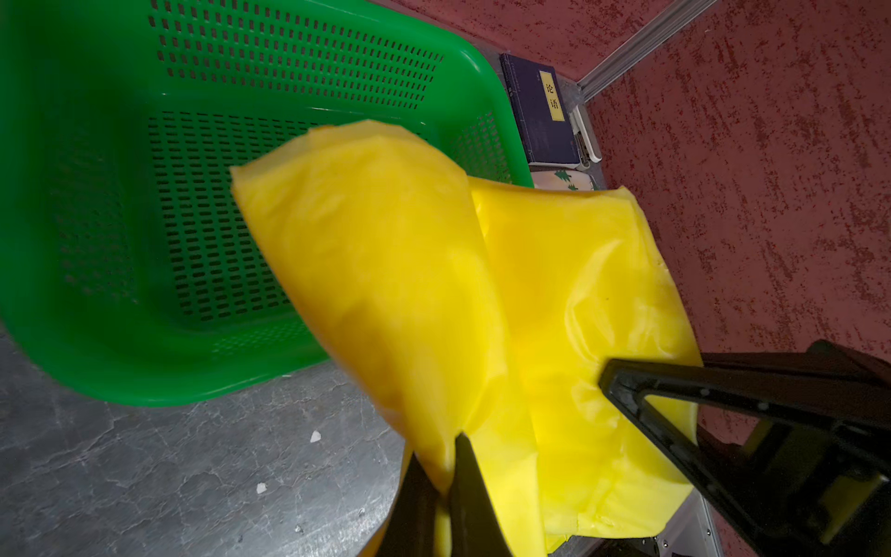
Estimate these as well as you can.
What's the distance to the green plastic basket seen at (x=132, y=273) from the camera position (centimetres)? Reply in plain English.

The green plastic basket seen at (x=132, y=273) sits about 21.5 cm away.

